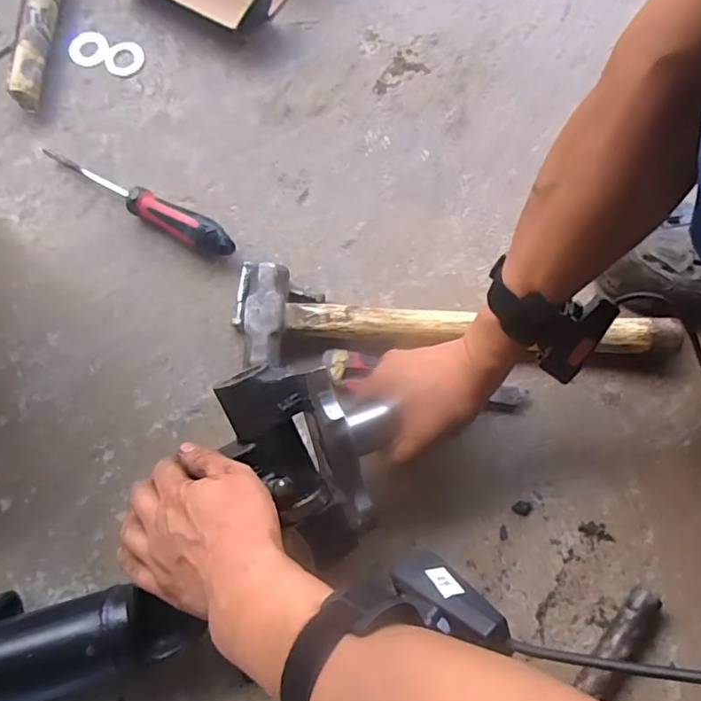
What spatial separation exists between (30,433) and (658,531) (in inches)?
23.04

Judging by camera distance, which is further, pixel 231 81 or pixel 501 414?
pixel 231 81

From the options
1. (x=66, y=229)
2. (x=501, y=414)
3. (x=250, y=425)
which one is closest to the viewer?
(x=250, y=425)

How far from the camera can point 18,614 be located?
45.6 cm

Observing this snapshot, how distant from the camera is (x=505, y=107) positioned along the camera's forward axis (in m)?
0.60

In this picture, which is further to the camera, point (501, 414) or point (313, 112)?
point (313, 112)

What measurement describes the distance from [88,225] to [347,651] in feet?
1.68

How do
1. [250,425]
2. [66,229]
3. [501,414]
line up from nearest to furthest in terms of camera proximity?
[250,425], [501,414], [66,229]

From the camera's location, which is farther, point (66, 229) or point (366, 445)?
point (66, 229)

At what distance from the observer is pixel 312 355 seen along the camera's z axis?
530mm

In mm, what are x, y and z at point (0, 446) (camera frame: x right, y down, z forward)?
(-330, 91, 527)

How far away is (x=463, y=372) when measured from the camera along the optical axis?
418mm

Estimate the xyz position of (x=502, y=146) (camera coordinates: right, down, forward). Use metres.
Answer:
(0.159, -0.210, 0.588)

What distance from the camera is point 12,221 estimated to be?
587 mm

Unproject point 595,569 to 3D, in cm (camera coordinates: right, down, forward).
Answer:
(21.6, 19.3, 47.1)

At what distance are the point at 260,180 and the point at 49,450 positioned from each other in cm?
33.8

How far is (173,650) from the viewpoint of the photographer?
1.385 feet

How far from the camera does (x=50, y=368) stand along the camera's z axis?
1.798ft

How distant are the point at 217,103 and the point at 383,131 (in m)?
0.18

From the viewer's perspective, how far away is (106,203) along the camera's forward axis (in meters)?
0.58

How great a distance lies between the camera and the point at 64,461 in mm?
520

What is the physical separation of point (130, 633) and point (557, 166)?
1.480ft

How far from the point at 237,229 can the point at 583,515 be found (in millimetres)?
429
